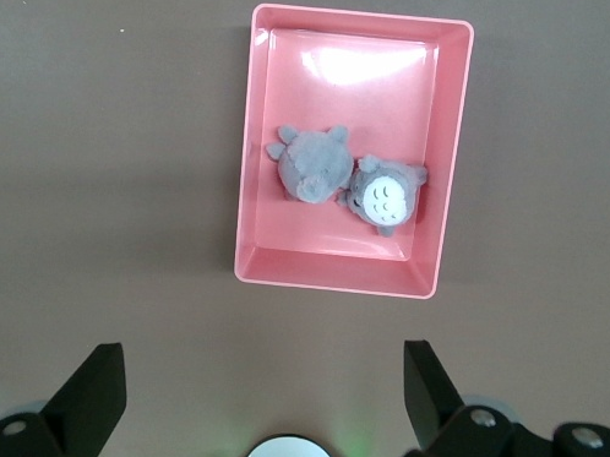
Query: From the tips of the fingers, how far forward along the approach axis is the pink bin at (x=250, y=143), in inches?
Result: The pink bin at (x=250, y=143): 16.5 inches.
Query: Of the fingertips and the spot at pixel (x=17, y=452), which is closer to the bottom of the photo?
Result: The spot at pixel (x=17, y=452) is closer to the bottom edge than the fingertips.
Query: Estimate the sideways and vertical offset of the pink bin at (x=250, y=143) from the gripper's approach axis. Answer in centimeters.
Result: Move 3.9 centimeters left and 5.2 centimeters up.
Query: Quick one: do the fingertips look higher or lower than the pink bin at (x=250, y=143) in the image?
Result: In the image, the fingertips appear lower than the pink bin at (x=250, y=143).
